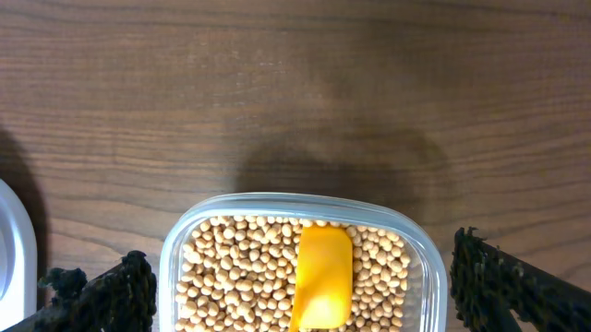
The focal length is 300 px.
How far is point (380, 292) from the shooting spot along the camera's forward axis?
19.0cm

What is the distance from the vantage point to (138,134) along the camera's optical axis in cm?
24.4

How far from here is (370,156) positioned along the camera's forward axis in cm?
22.5

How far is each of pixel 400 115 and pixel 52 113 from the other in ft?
0.934

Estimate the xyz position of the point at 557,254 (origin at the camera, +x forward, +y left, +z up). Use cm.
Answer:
(21.5, -19.2, -6.6)

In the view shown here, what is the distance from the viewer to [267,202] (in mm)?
168

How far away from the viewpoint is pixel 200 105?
0.236 meters

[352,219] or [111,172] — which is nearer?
[352,219]

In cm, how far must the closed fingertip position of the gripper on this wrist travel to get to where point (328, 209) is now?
7.3

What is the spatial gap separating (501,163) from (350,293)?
14.7 cm

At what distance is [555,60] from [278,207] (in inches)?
8.53

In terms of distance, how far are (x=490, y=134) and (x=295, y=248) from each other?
162mm

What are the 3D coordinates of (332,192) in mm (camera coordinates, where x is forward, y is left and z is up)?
(230, -31, -21)

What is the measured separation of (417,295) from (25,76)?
1.135 ft

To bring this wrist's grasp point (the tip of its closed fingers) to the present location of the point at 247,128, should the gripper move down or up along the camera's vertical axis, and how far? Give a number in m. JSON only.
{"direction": "up", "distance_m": 0.063}

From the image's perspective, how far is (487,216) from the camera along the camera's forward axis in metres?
0.219

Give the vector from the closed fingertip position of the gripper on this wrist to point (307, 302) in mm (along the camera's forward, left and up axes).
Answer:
(66, -8, -39)

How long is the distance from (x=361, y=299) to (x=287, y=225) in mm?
70

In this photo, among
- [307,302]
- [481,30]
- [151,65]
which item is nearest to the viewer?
[307,302]

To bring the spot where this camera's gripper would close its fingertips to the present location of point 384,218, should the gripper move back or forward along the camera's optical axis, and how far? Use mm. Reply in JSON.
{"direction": "forward", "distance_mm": 65}

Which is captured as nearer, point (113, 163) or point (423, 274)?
point (423, 274)

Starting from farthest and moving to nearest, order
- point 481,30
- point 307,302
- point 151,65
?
point 151,65, point 481,30, point 307,302

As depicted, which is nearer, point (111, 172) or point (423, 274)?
point (423, 274)

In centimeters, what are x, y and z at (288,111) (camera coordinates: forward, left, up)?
(22.9, 0.3, 4.1)

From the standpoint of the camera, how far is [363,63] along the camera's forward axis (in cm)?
22.0

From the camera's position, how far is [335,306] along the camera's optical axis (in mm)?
162

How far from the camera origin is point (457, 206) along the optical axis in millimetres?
220
